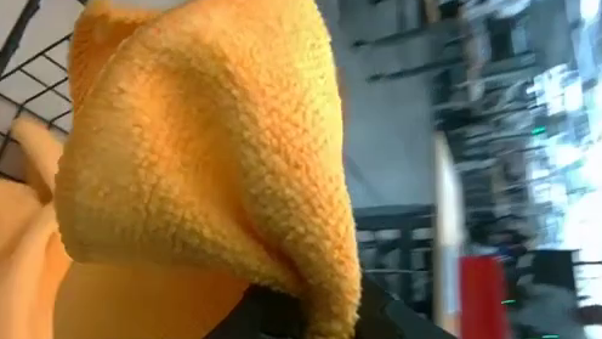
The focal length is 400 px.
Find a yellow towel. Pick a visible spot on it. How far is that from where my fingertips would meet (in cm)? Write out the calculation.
Where the fingertips would meet: at (308, 258), depth ~ 10.9 cm
Yellow towel: at (202, 198), depth ~ 8.0 cm
Forward = object depth - fingertip depth = 8.0 - 10.9 = -2.9 cm
Right of the fingertips ~ -2.4 cm
Down from the fingertips ~ -1.7 cm
Total distance = sqrt(forward**2 + right**2 + down**2) = sqrt((-2.9)**2 + (-2.4)**2 + (-1.7)**2) = 4.1 cm
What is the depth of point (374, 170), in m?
3.55
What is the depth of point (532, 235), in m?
3.45
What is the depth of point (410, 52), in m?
3.78
